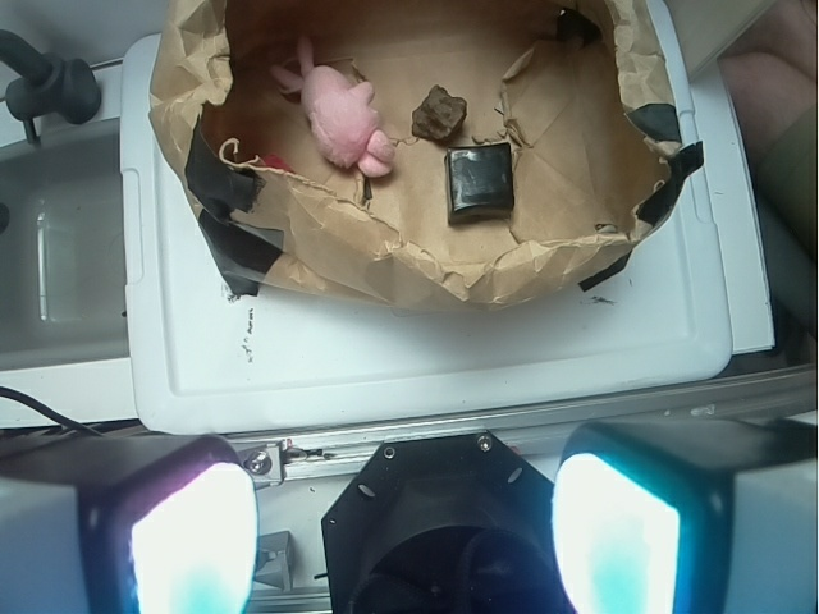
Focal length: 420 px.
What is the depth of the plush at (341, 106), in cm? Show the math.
Physical size ≈ 4.6 cm
Opposite edges: (311, 126), (372, 87)
Apparent size = √((372 − 311)² + (126 − 87)²) = 72 px
Depth = focal length × physical size / apparent size = 420 × 4.6 / 72 = 26.8 cm
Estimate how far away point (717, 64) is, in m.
0.288
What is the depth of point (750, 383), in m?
0.276
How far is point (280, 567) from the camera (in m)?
0.265
